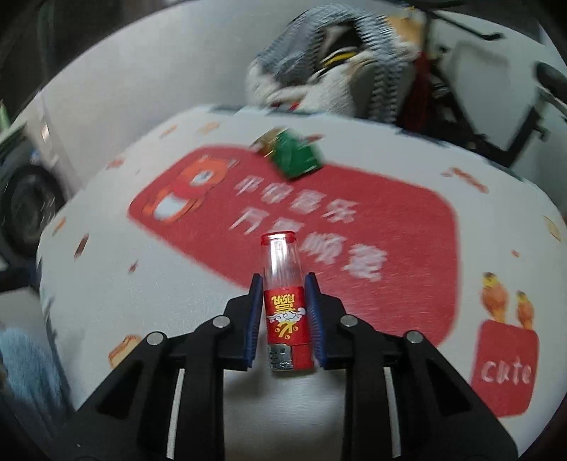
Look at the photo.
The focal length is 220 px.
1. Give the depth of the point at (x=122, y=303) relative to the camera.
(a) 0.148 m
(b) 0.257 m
a
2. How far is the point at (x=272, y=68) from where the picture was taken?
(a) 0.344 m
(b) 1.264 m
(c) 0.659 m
c
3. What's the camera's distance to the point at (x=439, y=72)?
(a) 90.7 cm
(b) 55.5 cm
b
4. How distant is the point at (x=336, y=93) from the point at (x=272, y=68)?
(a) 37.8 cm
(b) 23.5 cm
a
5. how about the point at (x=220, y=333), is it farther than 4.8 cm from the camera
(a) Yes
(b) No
a
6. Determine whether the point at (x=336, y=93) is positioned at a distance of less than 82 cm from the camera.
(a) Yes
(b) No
a
